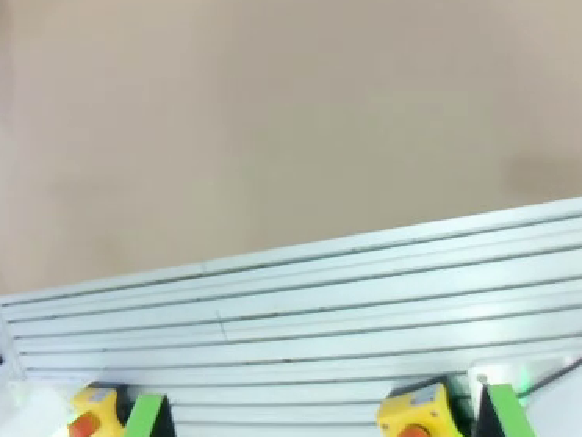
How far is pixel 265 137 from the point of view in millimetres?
439

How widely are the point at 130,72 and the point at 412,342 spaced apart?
39.1 centimetres

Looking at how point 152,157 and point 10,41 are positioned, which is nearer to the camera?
point 152,157

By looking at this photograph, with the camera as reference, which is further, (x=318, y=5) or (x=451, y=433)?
(x=451, y=433)

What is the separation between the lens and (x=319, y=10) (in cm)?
39.2

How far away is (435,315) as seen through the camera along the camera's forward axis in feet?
1.854

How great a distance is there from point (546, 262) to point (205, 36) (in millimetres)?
369

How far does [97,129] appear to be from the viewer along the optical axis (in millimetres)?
510

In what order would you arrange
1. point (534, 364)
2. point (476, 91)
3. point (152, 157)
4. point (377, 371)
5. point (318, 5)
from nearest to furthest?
point (476, 91) → point (318, 5) → point (152, 157) → point (534, 364) → point (377, 371)

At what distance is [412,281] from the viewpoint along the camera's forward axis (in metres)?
0.567

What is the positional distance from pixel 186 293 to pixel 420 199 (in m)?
0.390

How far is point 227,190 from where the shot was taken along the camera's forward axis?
467 millimetres

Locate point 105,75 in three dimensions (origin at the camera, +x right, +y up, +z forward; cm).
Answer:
(-17.0, 13.1, 49.0)

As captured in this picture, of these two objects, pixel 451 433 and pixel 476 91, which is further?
pixel 451 433

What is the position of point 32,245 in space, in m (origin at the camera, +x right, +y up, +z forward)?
(-0.294, -0.028, 0.599)

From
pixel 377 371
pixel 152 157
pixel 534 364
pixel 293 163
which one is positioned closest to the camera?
pixel 293 163

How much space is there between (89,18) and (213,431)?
561mm

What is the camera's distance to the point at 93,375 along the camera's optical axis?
0.836 m

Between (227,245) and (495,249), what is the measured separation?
0.254 metres

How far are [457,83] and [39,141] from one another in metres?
0.417

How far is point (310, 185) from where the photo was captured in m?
0.434

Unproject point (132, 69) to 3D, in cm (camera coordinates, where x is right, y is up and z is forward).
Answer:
(-14.0, 13.1, 47.5)

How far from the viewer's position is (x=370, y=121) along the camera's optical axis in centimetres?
40.0
